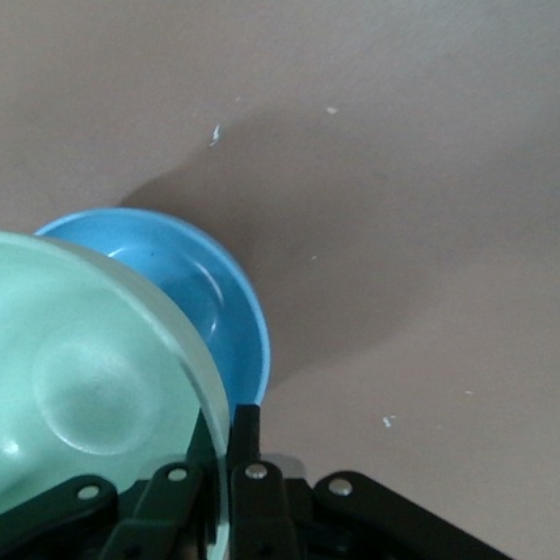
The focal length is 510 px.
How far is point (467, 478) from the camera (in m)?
0.291
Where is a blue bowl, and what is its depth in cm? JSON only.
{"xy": [196, 299], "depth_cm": 26.3}
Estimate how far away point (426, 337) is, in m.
0.272
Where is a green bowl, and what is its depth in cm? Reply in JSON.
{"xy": [12, 390], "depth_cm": 20.1}
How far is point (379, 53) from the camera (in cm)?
23.8
